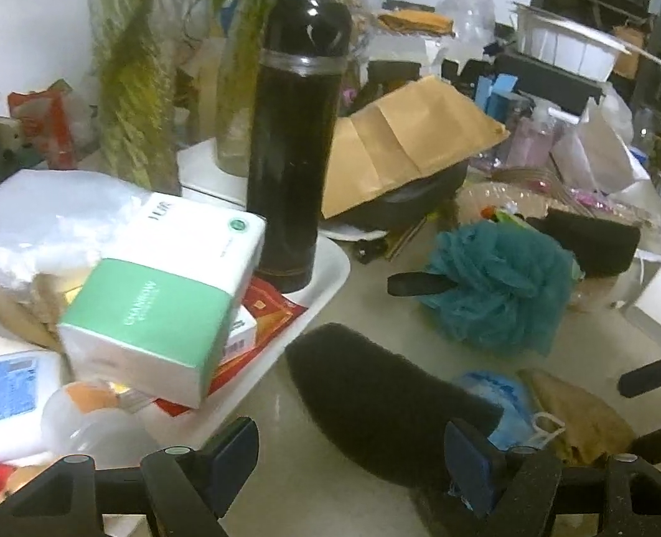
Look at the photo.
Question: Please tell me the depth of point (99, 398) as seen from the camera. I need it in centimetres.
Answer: 21.9 centimetres

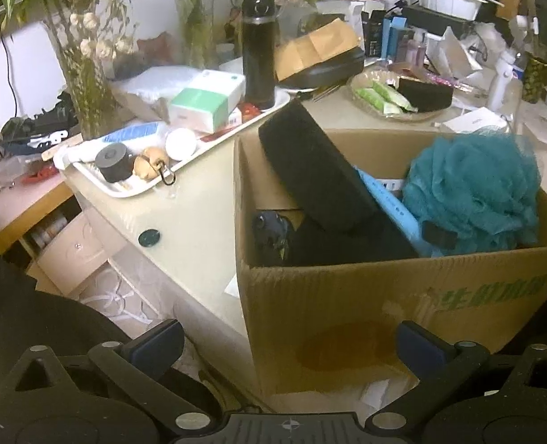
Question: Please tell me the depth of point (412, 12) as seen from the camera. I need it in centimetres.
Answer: 82.4 centimetres

